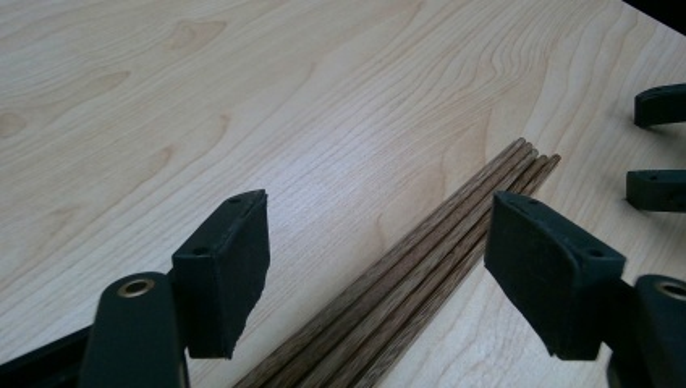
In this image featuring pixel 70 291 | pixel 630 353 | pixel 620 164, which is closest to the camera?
pixel 630 353

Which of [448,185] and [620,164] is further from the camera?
[620,164]

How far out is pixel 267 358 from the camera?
0.13 m

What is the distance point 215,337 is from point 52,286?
11.1 cm

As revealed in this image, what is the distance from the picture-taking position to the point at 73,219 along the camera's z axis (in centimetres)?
14.9

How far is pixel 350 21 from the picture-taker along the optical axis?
239 millimetres

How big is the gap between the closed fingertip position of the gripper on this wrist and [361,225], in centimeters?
5.4

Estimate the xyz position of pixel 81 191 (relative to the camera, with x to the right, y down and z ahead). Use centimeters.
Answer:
(-11.6, -0.1, 15.5)

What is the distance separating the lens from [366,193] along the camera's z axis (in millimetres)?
176

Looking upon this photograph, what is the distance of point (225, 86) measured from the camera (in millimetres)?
196

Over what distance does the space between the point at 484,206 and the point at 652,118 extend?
0.477 ft

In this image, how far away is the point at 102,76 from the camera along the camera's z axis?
0.19 metres

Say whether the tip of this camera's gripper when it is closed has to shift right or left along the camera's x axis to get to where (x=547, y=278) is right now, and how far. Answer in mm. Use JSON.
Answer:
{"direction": "right", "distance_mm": 32}

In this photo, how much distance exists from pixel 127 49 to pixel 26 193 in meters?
0.10

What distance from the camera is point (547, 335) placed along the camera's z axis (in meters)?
0.07

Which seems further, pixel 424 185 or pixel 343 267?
pixel 424 185

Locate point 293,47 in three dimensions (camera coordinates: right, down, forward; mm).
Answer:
(-31, -92, 218)

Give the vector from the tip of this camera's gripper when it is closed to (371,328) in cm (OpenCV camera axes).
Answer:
(0.2, 4.7, 2.8)

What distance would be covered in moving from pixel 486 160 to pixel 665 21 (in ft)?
0.88

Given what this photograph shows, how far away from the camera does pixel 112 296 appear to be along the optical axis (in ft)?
0.20

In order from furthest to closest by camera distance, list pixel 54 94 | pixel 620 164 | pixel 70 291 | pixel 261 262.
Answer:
1. pixel 620 164
2. pixel 54 94
3. pixel 70 291
4. pixel 261 262

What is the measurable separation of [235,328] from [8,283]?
0.12 metres

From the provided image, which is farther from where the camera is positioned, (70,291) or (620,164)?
(620,164)

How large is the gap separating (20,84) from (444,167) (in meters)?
0.22

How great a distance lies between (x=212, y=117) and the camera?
0.18 m

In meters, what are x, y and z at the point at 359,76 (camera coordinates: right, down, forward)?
(0.010, -0.072, 0.214)

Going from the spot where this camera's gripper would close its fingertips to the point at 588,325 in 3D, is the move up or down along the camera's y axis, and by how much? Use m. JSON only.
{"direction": "down", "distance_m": 0.017}
